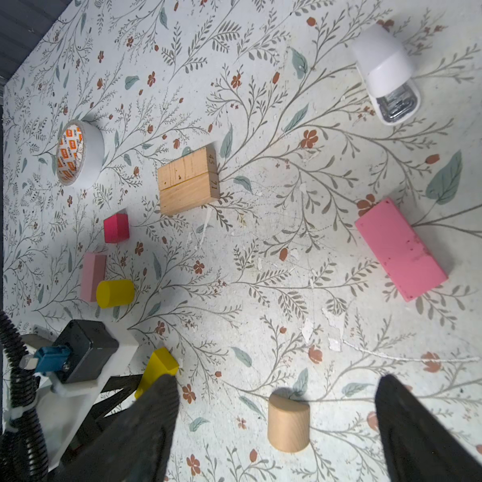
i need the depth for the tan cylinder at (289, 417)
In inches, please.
I'd estimate 8.2 in.
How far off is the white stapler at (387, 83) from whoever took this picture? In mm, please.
About 159 mm.
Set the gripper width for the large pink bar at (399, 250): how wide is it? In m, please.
About 0.028 m.
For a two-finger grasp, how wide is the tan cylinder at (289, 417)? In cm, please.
Best guess: 3.3 cm.
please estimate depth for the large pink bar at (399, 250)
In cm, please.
17.5 cm.
